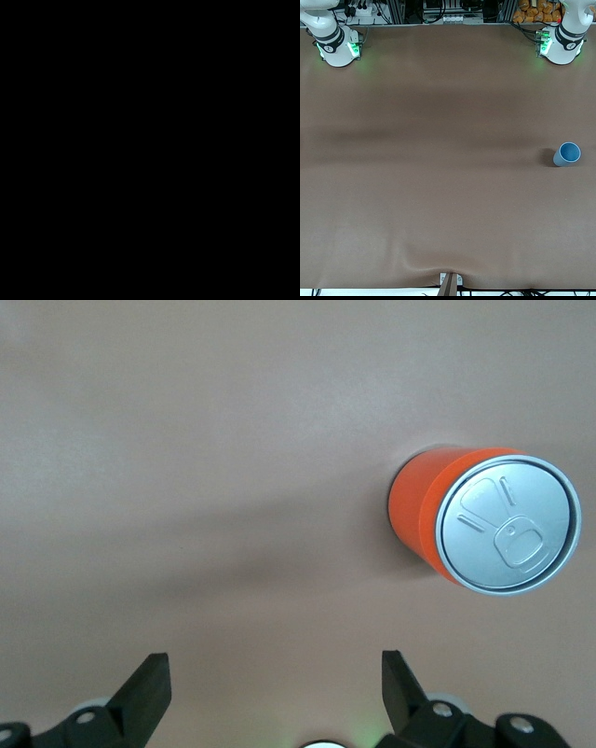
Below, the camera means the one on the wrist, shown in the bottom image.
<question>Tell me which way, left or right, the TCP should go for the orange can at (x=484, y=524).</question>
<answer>Right</answer>
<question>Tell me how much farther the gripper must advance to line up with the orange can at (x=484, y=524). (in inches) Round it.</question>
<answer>10 inches</answer>
